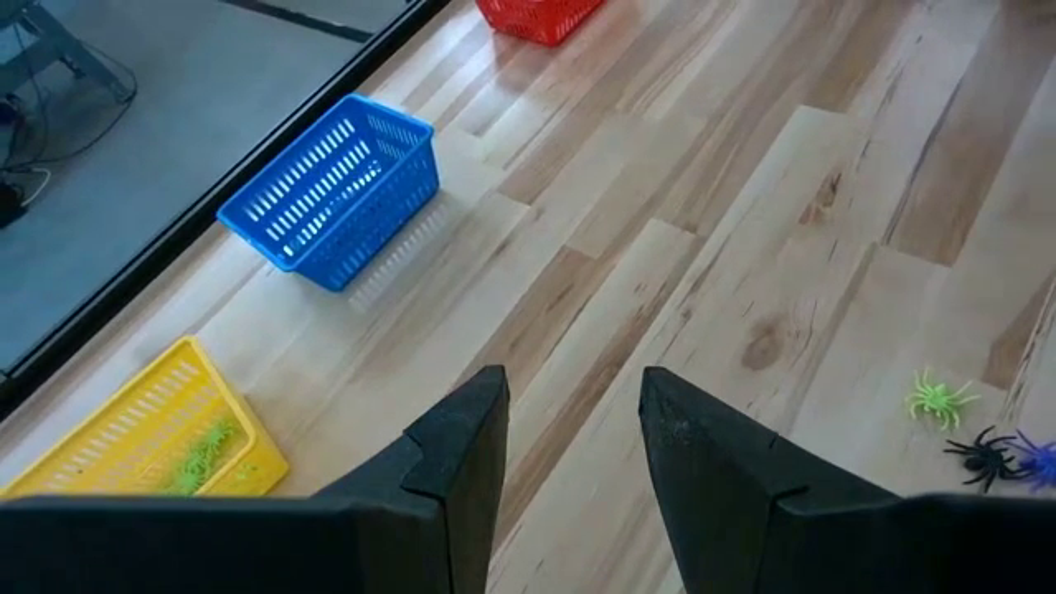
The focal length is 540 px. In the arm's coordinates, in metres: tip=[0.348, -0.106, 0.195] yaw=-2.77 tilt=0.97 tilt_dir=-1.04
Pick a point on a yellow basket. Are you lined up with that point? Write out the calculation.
Yellow basket: pixel (122, 452)
Where the gripper would land if it went straight down: (638, 557)
Gap right in the picture ≈ -0.333 m
Gap up in the picture ≈ 0.070 m
Picture right, in the arm's axes = (cos(yaw), sin(yaw)) = (cos(-2.77), sin(-2.77)) = (-0.932, -0.363)
Picture up, in the arm's axes = (-sin(yaw), cos(yaw)) = (0.363, -0.932)
Move = gap right × picture right + gap up × picture up = -0.333 × (-0.932, -0.363) + 0.070 × (0.363, -0.932) = (0.336, 0.056) m
New position = tip + move = (0.348, -0.106) + (0.336, 0.056) = (0.684, -0.050) m
Length of the move = √(0.336² + 0.056²) = 0.341 m
Lined up (within 0.02 m)? 0.341 ≥ 0.02, so no
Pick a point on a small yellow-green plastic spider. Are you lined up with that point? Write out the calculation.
Small yellow-green plastic spider: pixel (933, 398)
Where the gripper would land if it went straight down: (638, 557)
Gap right in the picture ≈ 0.161 m
Gap up in the picture ≈ 0.069 m
Picture right, in the arm's axes = (cos(yaw), sin(yaw)) = (cos(-2.77), sin(-2.77)) = (-0.932, -0.363)
Picture up, in the arm's axes = (-sin(yaw), cos(yaw)) = (0.363, -0.932)
Move = gap right × picture right + gap up × picture up = 0.161 × (-0.932, -0.363) + 0.069 × (0.363, -0.932) = (-0.125, -0.123) m
New position = tip + move = (0.348, -0.106) + (-0.125, -0.123) = (0.223, -0.229) m
Length of the move = √((-0.125)² + (-0.123)²) = 0.175 m
Lined up (within 0.02 m)? 0.175 ≥ 0.02, so no
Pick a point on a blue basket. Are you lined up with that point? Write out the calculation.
Blue basket: pixel (332, 198)
Where the gripper would land if it went straight down: (638, 557)
Gap right in the picture ≈ -0.235 m
Gap up in the picture ≈ 0.295 m
Picture right, in the arm's axes = (cos(yaw), sin(yaw)) = (cos(-2.77), sin(-2.77)) = (-0.932, -0.363)
Picture up, in the arm's axes = (-sin(yaw), cos(yaw)) = (0.363, -0.932)
Move = gap right × picture right + gap up × picture up = -0.235 × (-0.932, -0.363) + 0.295 × (0.363, -0.932) = (0.326, -0.190) m
New position = tip + move = (0.348, -0.106) + (0.326, -0.190) = (0.674, -0.296) m
Length of the move = √(0.326² + (-0.190)²) = 0.377 m
Lined up (within 0.02 m)? 0.377 ≥ 0.02, so no
